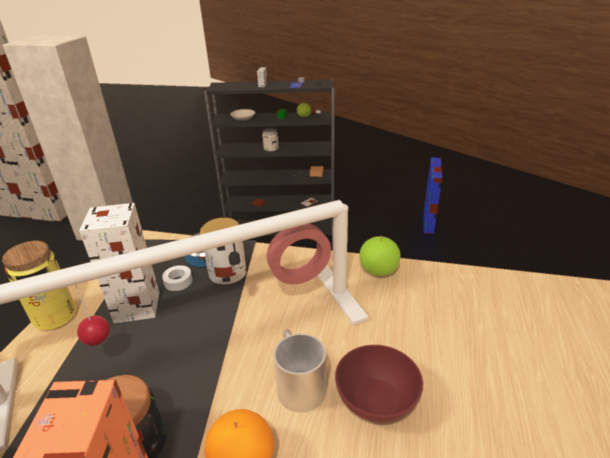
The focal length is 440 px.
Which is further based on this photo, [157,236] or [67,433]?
[157,236]

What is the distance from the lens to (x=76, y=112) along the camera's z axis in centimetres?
215.9

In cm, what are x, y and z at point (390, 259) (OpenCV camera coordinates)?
(15.7, 5.6, 81.8)

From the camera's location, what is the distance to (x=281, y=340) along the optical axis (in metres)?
0.624

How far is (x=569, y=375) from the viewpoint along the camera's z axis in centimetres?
65.5

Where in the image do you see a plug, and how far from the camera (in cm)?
[235,262], 68.1 cm

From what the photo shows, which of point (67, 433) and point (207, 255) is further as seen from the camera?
point (207, 255)

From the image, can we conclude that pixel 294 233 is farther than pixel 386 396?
Yes

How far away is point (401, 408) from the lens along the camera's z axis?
0.607 m

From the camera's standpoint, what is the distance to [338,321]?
76.2cm

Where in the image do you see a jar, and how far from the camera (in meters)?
(45, 304), 0.734 meters

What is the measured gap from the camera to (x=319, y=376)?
1.951ft

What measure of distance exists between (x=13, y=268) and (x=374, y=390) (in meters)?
0.581

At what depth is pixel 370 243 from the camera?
32.98 inches

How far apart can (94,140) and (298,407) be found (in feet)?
6.985

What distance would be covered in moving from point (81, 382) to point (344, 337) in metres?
0.418

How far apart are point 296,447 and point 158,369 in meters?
0.252

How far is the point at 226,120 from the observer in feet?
7.525

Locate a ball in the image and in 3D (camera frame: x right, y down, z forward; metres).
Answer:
(93,330), at (-0.298, 0.143, 0.625)

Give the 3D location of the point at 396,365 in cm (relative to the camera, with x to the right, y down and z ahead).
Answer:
(13.3, 19.9, 64.9)
